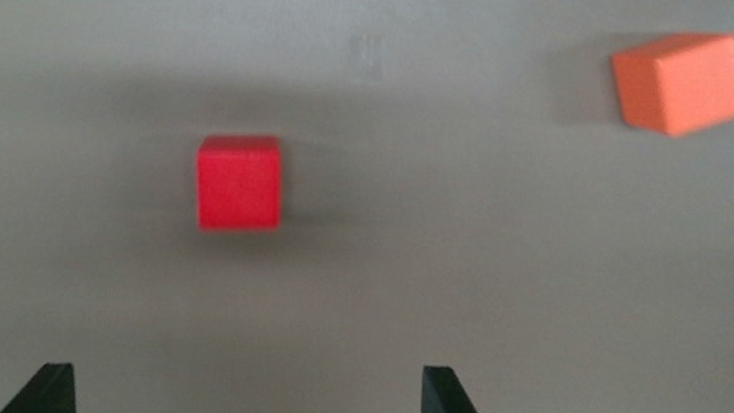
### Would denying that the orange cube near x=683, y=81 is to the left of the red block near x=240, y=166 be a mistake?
no

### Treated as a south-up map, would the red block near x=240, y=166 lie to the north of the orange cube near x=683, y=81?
yes

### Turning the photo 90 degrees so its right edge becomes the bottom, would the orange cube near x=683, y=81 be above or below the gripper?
below

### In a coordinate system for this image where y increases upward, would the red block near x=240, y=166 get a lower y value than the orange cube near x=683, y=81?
yes

